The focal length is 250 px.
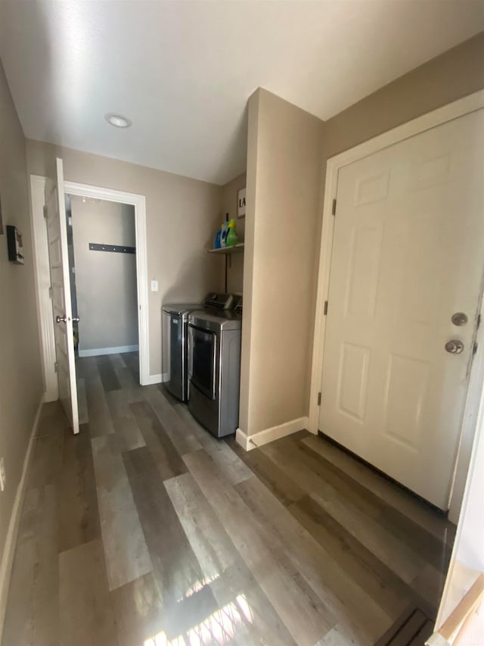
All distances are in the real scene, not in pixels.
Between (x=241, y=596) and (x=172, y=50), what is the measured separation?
2.57 meters

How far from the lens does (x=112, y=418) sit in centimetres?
225

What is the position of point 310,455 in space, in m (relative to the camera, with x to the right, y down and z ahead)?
(0.50, 0.97, 1.86)

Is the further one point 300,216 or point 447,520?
point 300,216

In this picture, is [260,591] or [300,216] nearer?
[260,591]

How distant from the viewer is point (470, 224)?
125cm

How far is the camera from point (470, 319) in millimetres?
1262

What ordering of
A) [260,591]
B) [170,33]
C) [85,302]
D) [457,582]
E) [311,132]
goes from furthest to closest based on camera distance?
[85,302] → [311,132] → [170,33] → [260,591] → [457,582]

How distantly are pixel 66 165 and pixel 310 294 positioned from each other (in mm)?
2483

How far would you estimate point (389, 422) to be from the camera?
63.9 inches

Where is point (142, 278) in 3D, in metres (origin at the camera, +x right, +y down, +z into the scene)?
(-1.08, -0.49, 2.77)

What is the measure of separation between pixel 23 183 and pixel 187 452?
96.5 inches

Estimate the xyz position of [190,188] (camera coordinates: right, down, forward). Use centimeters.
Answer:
(-60, -156, 294)

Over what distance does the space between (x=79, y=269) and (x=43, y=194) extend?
1.76 metres

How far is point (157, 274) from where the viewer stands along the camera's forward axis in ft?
9.40

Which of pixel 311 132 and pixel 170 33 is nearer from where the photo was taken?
pixel 170 33

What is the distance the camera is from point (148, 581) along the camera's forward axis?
3.43 ft

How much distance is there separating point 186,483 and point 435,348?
1645mm

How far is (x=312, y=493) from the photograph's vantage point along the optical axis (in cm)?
153

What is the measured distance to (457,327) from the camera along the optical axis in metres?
1.31

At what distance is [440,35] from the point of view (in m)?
1.22

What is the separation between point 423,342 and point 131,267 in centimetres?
416

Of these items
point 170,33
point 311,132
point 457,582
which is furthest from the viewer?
point 311,132
